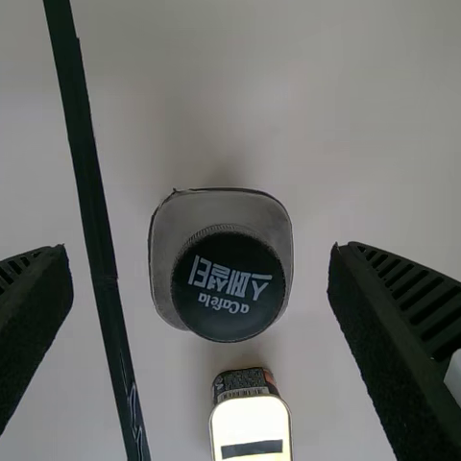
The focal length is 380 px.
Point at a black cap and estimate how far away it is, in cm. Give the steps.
Position in the image: (228, 278)
Endpoints: (229, 225), (229, 341)
Span in the image = 341 − 225 = 116 px
Real span ≈ 3.9 cm
Depth = focal length × real span / span in the image = 380 × 3.9 / 116 = 12.8 cm
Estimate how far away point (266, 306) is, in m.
0.127
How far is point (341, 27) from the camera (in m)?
0.278
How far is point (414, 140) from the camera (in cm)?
29.0
